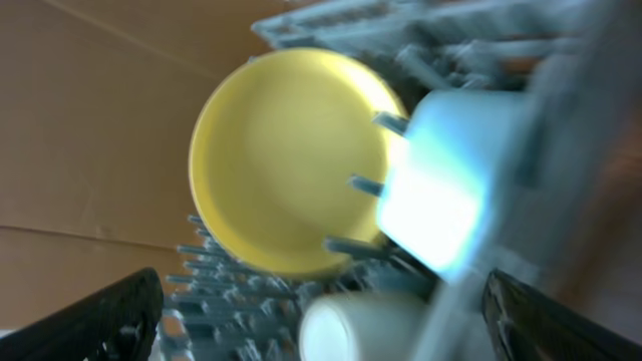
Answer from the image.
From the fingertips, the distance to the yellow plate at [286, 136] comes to 8.5 inches.
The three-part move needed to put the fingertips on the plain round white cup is 1.0 inches to the right, 3.5 inches down and 2.7 inches forward.
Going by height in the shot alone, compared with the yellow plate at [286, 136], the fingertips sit lower.
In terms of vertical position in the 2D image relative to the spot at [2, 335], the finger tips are further up.
